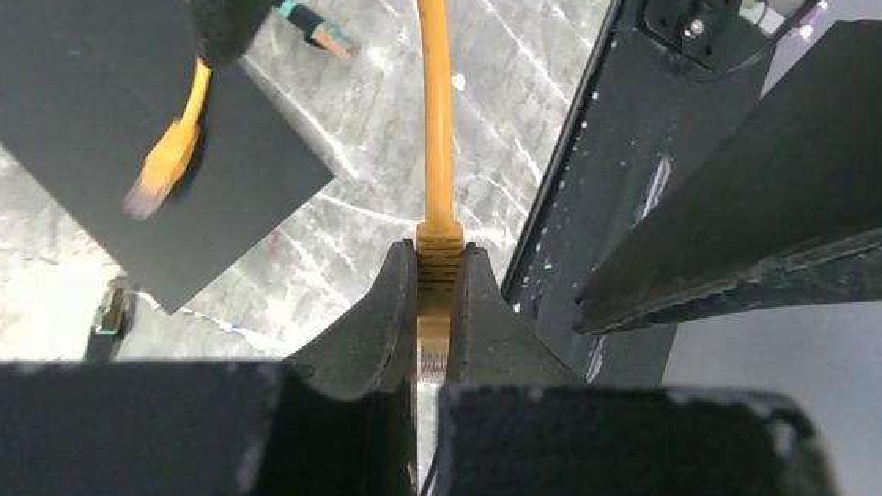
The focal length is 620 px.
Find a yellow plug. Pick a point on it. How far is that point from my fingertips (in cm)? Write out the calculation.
Where the fingertips would meet: pixel (447, 263), depth ≈ 14.9 cm
Yellow plug: pixel (167, 161), depth ≈ 27.7 cm
Ahead = object depth - fingertip depth = 27.7 - 14.9 = 12.8 cm
Right of the fingertips ≈ -13.1 cm
Down from the fingertips ≈ -3.0 cm
Total distance = √(ahead² + right² + down²) = √(12.8² + (-13.1)² + (-3.0)²) = 18.6 cm
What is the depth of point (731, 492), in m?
0.03
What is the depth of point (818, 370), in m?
0.46
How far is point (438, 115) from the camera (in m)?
0.14
